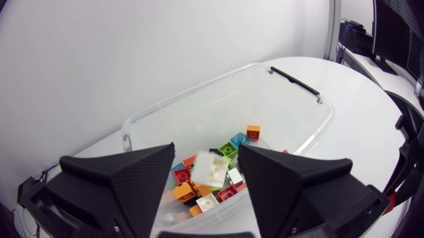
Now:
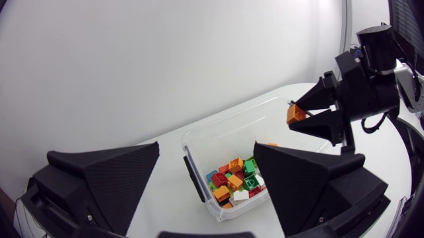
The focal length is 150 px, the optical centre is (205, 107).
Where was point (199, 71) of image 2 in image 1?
[162, 47]
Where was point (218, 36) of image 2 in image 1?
[181, 6]
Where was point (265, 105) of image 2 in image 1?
[236, 74]
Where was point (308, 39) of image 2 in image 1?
[292, 9]
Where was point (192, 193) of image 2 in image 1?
hidden
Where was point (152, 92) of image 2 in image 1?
[112, 77]
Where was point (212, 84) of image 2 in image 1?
[180, 61]
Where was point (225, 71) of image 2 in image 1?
[194, 45]
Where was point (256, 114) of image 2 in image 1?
[224, 87]
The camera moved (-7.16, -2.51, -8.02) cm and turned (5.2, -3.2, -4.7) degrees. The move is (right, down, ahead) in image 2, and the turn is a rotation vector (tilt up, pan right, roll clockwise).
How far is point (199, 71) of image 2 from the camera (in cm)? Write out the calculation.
Match in image 1: (162, 47)
Lens distortion: too large to triangulate
Estimated depth ≈ 52.3 cm
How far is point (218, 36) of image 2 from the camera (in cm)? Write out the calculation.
Match in image 1: (181, 6)
Lens distortion: too large to triangulate
Estimated depth ≈ 48.4 cm
